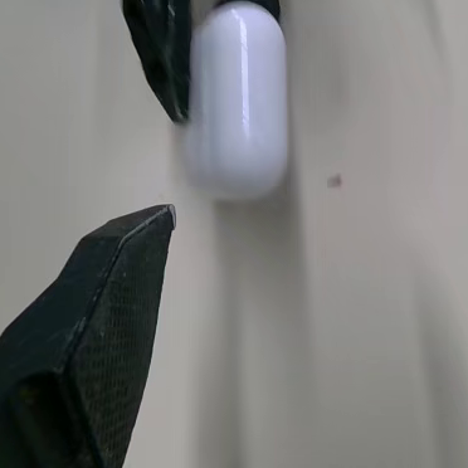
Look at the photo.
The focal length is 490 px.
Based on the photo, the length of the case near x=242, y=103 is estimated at 58 millimeters.
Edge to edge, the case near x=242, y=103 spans 28 millimeters.
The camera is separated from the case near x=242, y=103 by 132 millimeters.
